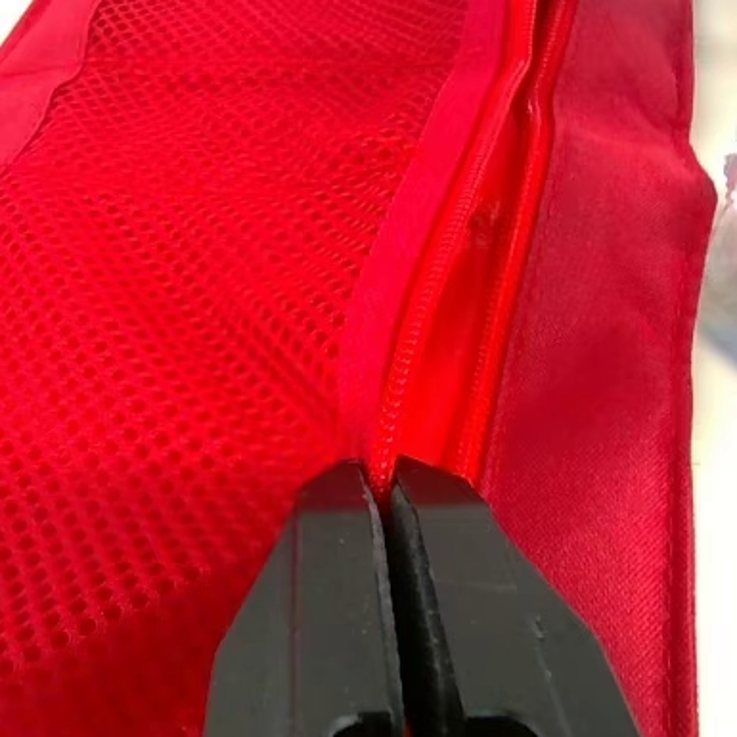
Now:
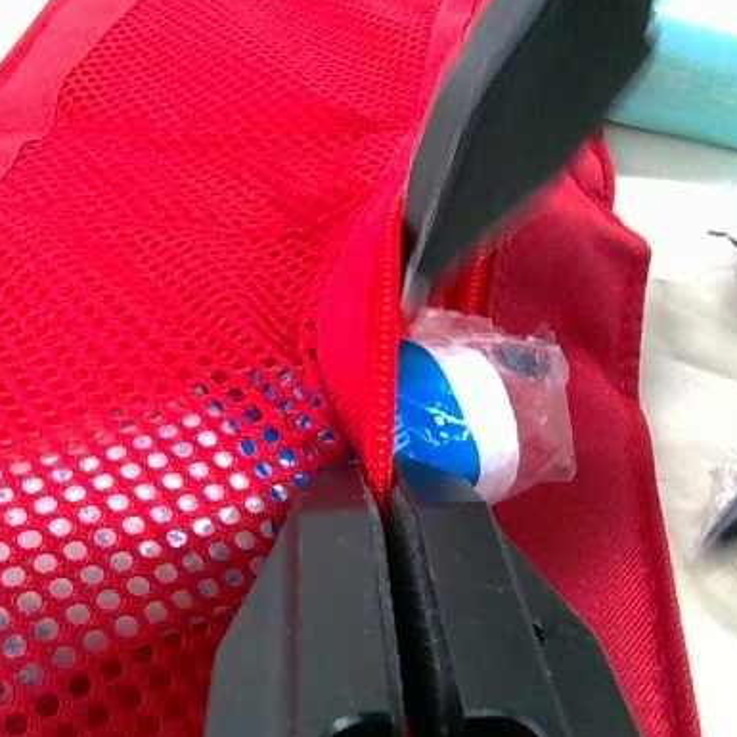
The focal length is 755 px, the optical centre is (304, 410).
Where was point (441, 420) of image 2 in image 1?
moved
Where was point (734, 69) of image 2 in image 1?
out of view
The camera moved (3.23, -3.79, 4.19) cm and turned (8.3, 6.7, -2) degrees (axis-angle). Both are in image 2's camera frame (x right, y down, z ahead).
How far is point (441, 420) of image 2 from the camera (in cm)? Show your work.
In image 1: it moved, so can't triangulate
Depth by eye ≈ 10.2 cm
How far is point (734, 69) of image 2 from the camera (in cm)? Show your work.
In image 1: out of view, so can't triangulate
Depth by eye ≈ 20.6 cm
